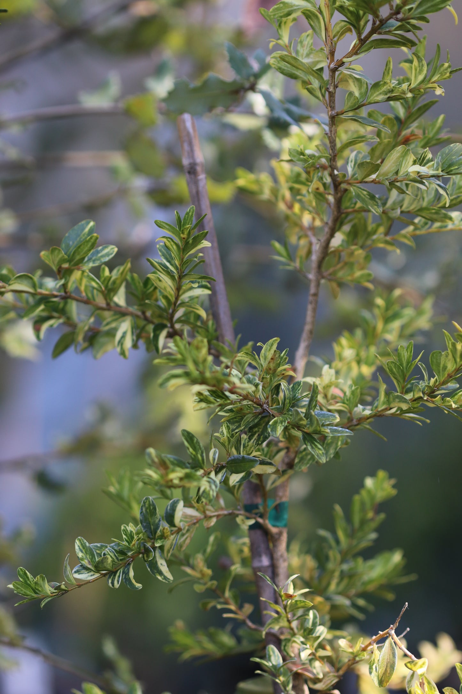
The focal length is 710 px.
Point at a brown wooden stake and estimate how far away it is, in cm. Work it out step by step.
Location: (226, 334)
Edges: (185, 113), (276, 692)
Size in pixels = sqrt((276 - 185)**2 + (692 - 113)**2) = 586 px
True size ~ 36.0 cm
Depth = focal length * true size / size in pixels = 710 * 36.0 / 586 = 43.6 cm
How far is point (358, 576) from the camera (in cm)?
49.1
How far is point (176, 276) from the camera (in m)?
0.376
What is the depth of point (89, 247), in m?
0.393
